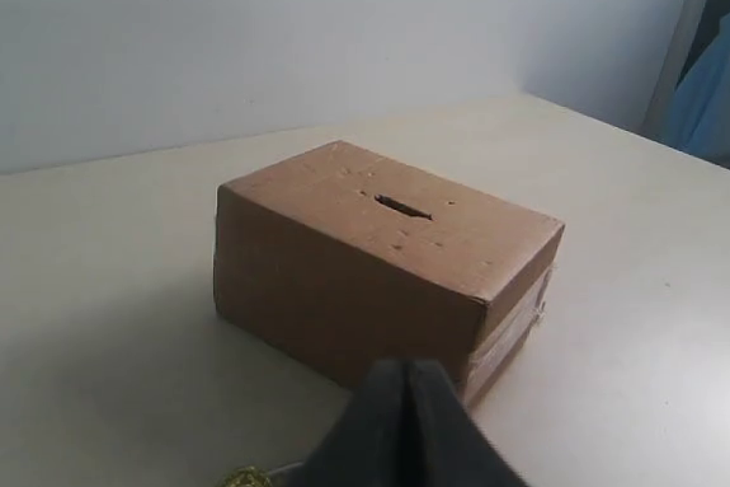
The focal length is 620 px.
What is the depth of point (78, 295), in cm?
45.5
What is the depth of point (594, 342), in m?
0.492
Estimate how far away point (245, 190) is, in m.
0.402
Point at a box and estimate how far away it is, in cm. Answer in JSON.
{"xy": [357, 260], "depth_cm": 36.2}
